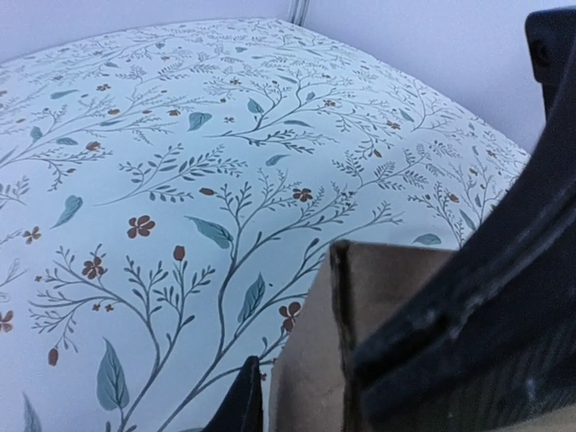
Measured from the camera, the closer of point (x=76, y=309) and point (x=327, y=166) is point (x=76, y=309).
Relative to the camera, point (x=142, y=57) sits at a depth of 13.0 in.
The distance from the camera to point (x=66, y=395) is 3.5 in.
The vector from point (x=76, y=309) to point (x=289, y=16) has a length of 30.7 in.
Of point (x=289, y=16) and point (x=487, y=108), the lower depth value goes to point (x=487, y=108).
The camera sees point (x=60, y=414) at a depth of 3.2 in.
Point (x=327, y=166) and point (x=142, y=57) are 11.3 in apart.
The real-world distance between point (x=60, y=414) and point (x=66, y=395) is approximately 0.4 in.
